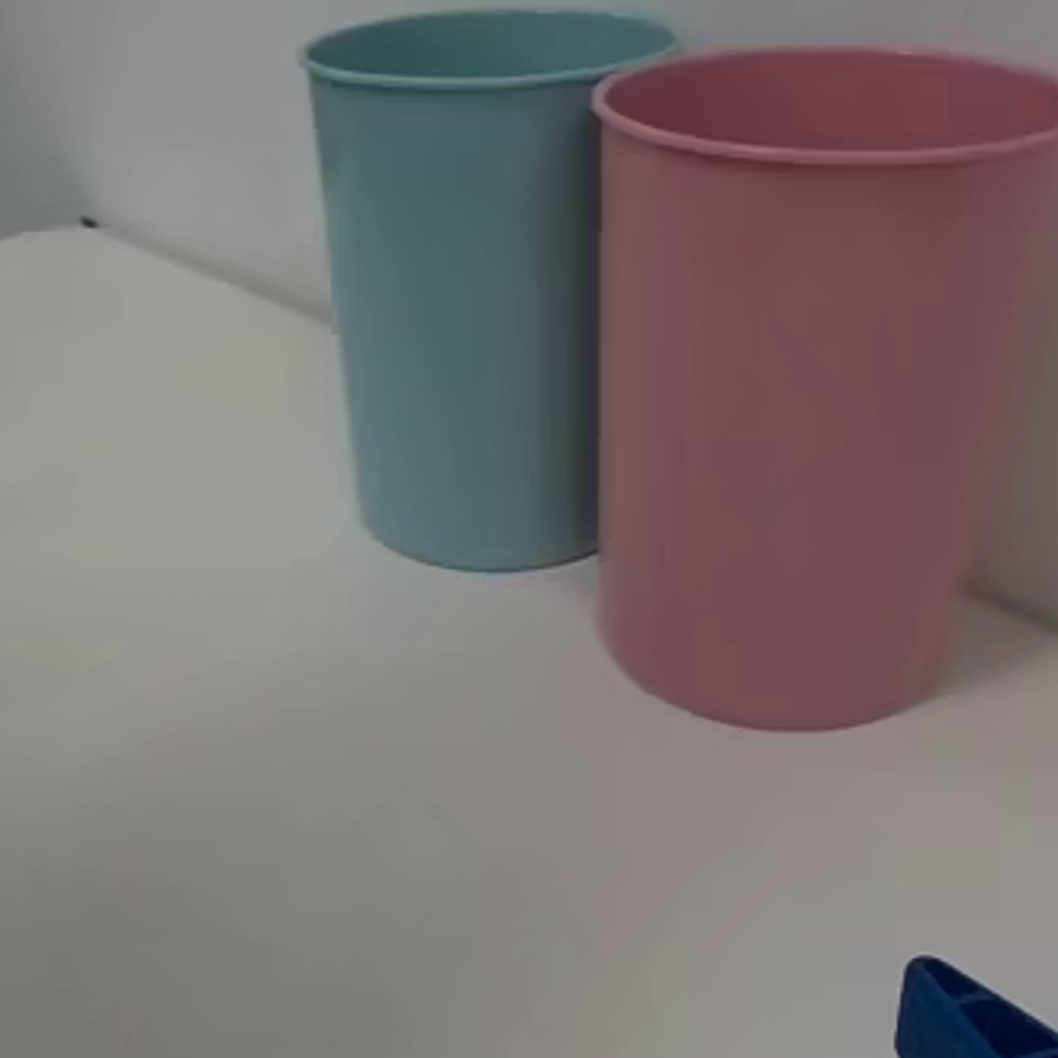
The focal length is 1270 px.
How far away from the viewer does the pink bin seen at (818,332) sit?
=> 40.2 centimetres.
how wide is the pink bin seen at (818,332), more than 8.3 centimetres?
=> Yes.
what length is the pink bin seen at (818,332)
=> 26.2 centimetres.
